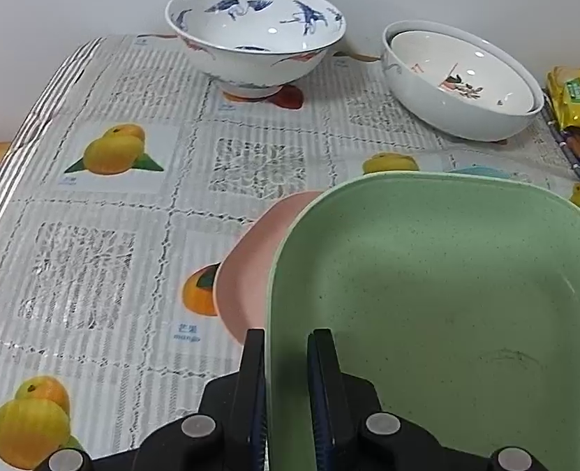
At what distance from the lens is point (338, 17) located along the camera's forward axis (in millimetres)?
407

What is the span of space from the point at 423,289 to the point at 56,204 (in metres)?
0.290

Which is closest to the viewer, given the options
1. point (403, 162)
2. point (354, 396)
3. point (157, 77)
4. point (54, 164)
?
point (354, 396)

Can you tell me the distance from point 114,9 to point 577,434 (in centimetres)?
59.7

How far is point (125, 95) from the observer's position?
1.332 ft

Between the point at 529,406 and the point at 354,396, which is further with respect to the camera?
the point at 529,406

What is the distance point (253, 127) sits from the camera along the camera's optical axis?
0.397 meters

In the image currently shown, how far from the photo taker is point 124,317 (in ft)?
0.874

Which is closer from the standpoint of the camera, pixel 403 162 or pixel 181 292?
pixel 181 292

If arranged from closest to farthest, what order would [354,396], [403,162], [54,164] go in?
1. [354,396]
2. [54,164]
3. [403,162]

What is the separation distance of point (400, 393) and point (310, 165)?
0.880ft

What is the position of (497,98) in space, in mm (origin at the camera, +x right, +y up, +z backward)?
(256, 168, -466)

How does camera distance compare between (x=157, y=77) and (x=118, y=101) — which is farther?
(x=157, y=77)

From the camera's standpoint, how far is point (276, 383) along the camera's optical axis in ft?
0.362

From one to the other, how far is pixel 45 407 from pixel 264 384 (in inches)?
8.04

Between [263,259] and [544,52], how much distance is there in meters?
0.526

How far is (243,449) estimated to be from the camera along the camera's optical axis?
74 millimetres

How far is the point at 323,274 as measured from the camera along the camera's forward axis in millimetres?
143

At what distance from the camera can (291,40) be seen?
0.458 meters

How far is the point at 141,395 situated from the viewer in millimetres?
238

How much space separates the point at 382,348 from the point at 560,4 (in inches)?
23.04

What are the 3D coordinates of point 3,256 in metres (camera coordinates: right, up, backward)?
(-0.218, -0.016, -0.275)

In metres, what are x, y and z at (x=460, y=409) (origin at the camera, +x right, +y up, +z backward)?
(0.058, -0.059, -0.130)
